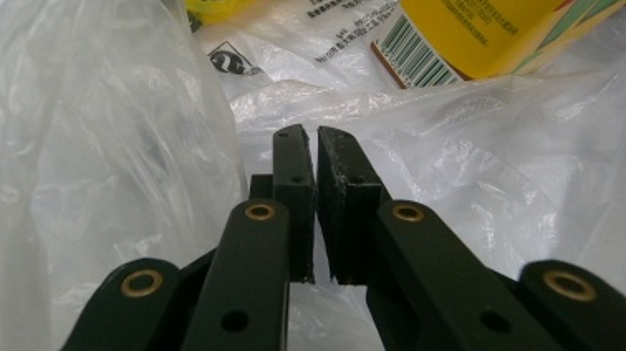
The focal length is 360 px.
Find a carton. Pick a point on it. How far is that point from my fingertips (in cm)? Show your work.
Where the fingertips would meet: at (307, 158), depth ~ 11.2 cm
Carton: at (502, 10), depth ~ 10.1 cm
Forward = object depth - fingertip depth = 10.1 - 11.2 = -1.1 cm
Right of the fingertips ~ 5.5 cm
Down from the fingertips ~ -4.2 cm
Distance = sqrt(forward**2 + right**2 + down**2) = sqrt((-1.1)**2 + 5.5**2 + (-4.2)**2) = 7.0 cm
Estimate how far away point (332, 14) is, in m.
0.153
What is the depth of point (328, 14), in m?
0.153
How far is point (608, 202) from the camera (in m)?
0.130
